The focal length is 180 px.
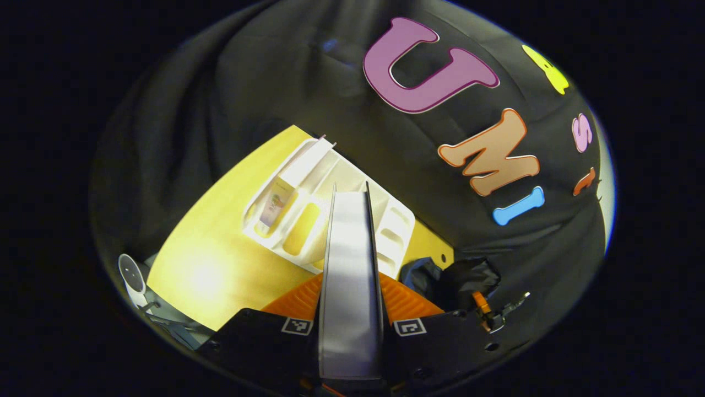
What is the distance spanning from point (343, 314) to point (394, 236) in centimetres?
29.4

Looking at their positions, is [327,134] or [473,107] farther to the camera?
[327,134]

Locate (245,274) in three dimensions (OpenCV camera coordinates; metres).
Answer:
(-0.217, 0.167, 0.283)

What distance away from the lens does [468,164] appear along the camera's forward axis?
43.7cm

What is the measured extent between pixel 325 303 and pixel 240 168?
1.331ft

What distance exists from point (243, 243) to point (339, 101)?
454mm

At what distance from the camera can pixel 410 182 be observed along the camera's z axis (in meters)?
0.565

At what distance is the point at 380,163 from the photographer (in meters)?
0.537

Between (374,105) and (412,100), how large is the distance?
101 mm

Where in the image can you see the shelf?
(325,215)

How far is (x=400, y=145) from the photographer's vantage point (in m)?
0.467

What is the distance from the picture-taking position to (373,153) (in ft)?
1.683

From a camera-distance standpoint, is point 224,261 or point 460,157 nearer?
point 224,261

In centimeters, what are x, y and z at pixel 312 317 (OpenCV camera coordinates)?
(-2.3, 7.3, 7.7)

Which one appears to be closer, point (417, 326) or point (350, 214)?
point (417, 326)

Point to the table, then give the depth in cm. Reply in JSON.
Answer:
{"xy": [209, 264], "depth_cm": 24.2}

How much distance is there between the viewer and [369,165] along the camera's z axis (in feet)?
1.818

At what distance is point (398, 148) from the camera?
47.5 cm

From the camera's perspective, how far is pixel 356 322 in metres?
0.084
